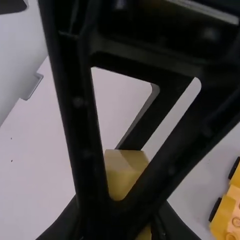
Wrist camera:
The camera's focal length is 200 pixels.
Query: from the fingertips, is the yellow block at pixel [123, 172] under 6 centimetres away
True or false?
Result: True
